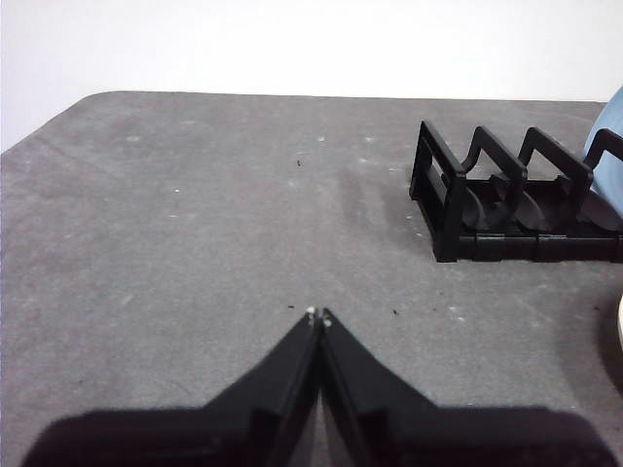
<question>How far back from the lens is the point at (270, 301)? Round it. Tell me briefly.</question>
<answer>It's 31 centimetres away.</answer>
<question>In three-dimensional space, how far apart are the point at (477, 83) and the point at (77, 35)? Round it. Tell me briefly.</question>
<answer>Roughly 65 centimetres.</answer>
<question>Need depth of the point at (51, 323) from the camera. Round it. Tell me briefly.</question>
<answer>It's about 29 centimetres away.</answer>
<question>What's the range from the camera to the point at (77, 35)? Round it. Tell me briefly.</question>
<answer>69 centimetres, roughly.</answer>
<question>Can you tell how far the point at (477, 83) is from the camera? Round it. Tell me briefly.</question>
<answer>75 centimetres from the camera.</answer>
